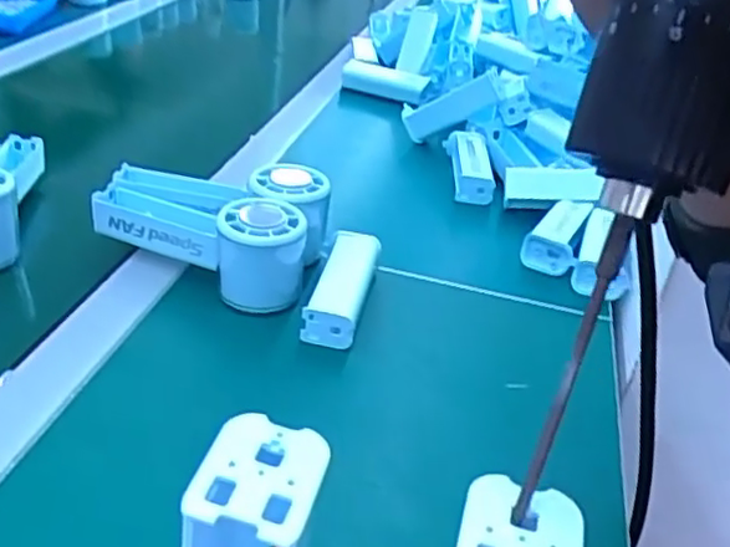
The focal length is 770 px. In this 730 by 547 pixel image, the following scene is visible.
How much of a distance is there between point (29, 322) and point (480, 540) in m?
0.488

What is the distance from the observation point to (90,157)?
1.718 metres

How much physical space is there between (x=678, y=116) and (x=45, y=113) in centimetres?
162.0

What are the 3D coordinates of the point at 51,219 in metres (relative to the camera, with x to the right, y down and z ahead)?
(-0.281, -0.049, 0.691)

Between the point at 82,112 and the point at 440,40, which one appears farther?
the point at 82,112

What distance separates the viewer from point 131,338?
1.496 ft

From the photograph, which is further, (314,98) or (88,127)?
(88,127)

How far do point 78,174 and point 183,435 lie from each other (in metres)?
1.455

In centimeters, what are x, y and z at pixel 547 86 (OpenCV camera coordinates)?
(18.0, -18.4, 75.9)

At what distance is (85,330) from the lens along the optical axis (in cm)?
47.7

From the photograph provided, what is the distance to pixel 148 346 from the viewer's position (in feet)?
1.505

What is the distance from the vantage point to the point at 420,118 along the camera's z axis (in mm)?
794

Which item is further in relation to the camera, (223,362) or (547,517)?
(223,362)

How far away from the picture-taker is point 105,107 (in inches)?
63.90

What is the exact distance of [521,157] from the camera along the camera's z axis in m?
0.760

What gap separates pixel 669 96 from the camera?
5.62 inches

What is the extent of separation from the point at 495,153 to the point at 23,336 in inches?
18.28

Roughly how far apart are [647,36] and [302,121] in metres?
0.892

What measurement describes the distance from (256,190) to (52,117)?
1.221 metres

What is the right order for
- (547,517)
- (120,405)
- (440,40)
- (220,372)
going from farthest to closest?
(440,40)
(220,372)
(120,405)
(547,517)

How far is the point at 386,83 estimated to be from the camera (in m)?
0.930

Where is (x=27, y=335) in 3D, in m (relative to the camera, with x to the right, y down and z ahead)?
(-0.247, 0.045, 0.565)

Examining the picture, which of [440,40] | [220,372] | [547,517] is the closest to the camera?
[547,517]
